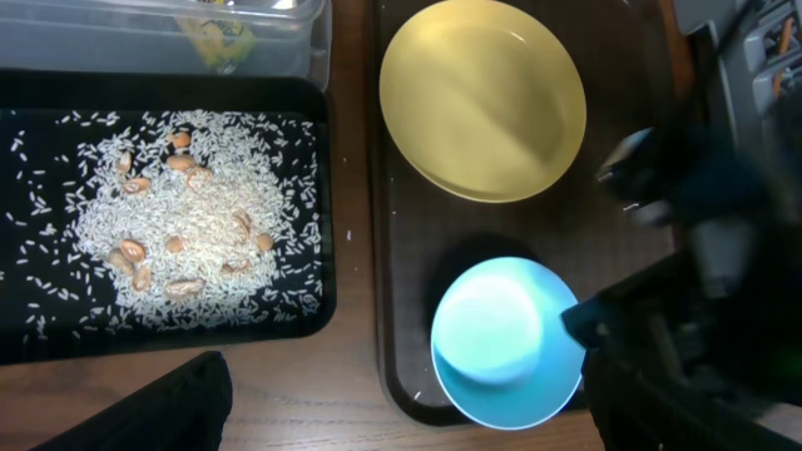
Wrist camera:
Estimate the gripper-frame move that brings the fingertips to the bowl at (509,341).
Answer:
3.3 in to the right, 6.1 in down, 7.2 in forward
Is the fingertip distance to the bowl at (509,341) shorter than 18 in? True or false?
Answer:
true
